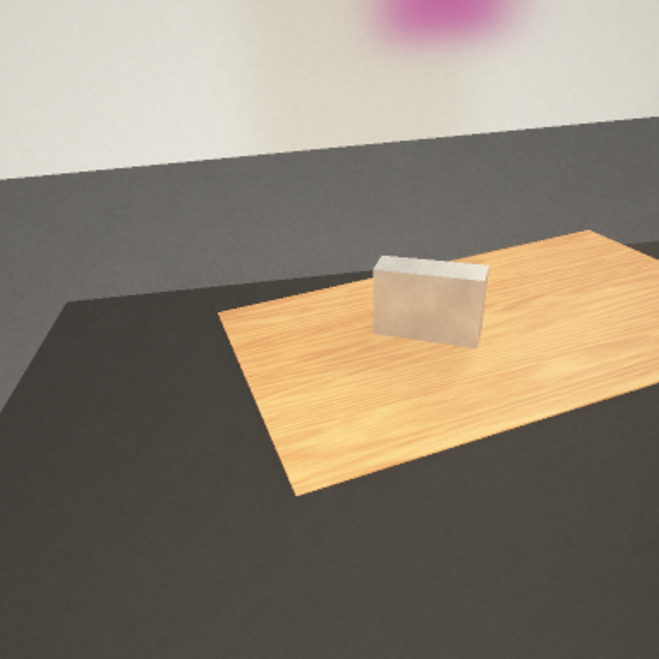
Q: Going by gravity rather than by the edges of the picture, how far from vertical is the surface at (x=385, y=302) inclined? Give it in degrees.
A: 0
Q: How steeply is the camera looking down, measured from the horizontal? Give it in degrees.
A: 32
